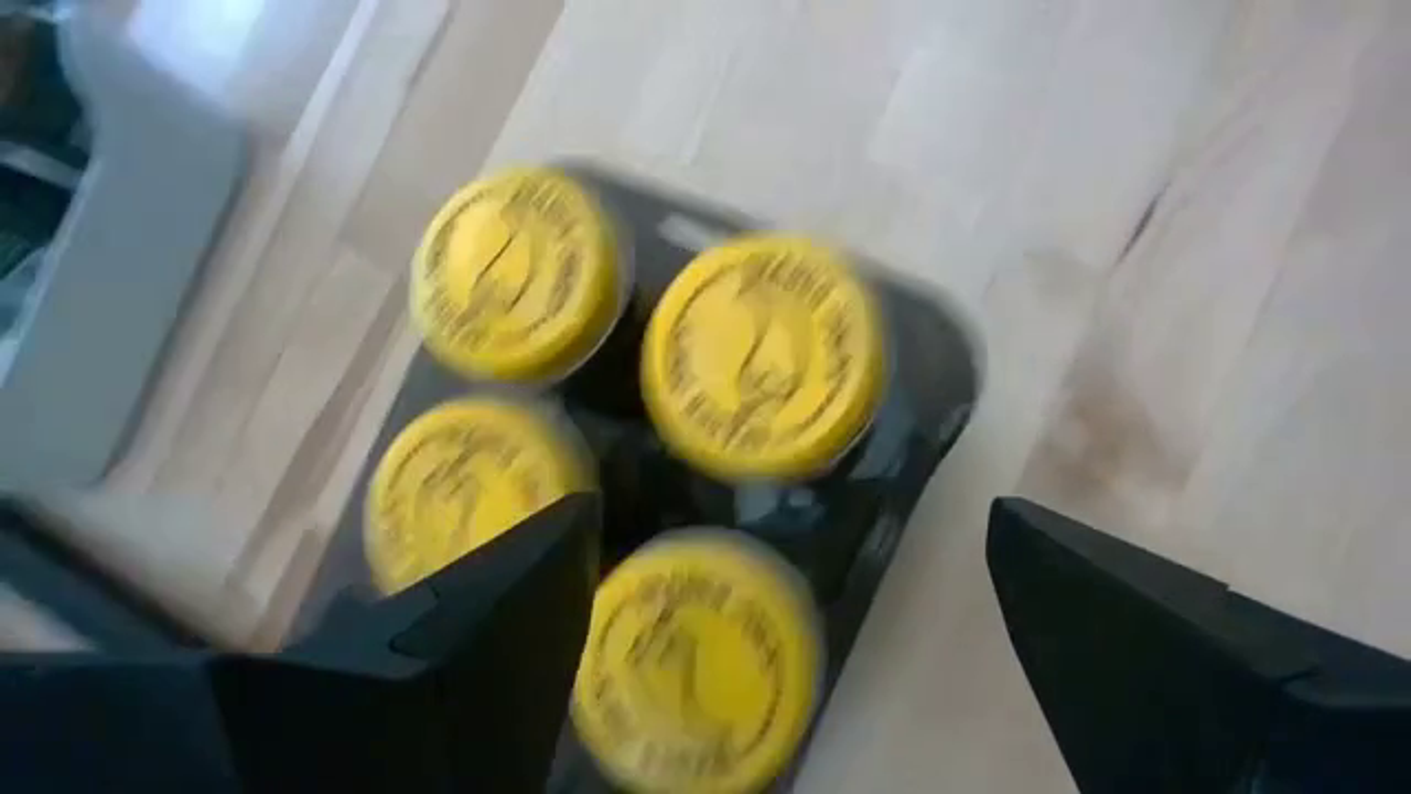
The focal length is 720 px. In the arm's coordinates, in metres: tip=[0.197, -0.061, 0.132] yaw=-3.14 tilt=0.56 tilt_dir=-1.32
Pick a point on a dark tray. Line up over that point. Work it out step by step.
Dark tray: at (918, 398)
Where the gripper would land: (797, 533)
Offset right in the picture ≈ 0.032 m
Offset up in the picture ≈ 0.034 m
Picture right, in the arm's axes = (cos(yaw), sin(yaw)) = (cos(-3.14), sin(-3.14)) = (-1.000, -0.002)
Picture up, in the arm's axes = (-sin(yaw), cos(yaw)) = (0.002, -1.000)
Move = offset right × picture right + offset up × picture up = 0.032 × (-1.000, -0.002) + 0.034 × (0.002, -1.000) = (-0.032, -0.034) m
New position = tip + move = (0.197, -0.061) + (-0.032, -0.034) = (0.165, -0.095) m
Distance to move = √((-0.032)² + (-0.034)²) = 0.047 m
Already lined up (within 0.02 m)? 0.047 ≥ 0.02, so no
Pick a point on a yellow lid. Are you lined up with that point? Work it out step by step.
Yellow lid: at (761, 345)
Where the gripper would land: (797, 533)
Offset right in the picture ≈ -0.004 m
Offset up in the picture ≈ 0.036 m
Picture right, in the arm's axes = (cos(yaw), sin(yaw)) = (cos(-3.14), sin(-3.14)) = (-1.000, -0.002)
Picture up, in the arm's axes = (-sin(yaw), cos(yaw)) = (0.002, -1.000)
Move = offset right × picture right + offset up × picture up = -0.004 × (-1.000, -0.002) + 0.036 × (0.002, -1.000) = (0.004, -0.036) m
New position = tip + move = (0.197, -0.061) + (0.004, -0.036) = (0.201, -0.097) m
Distance to move = √(0.004² + (-0.036)²) = 0.036 m
Lined up (within 0.02 m)? 0.036 ≥ 0.02, so no
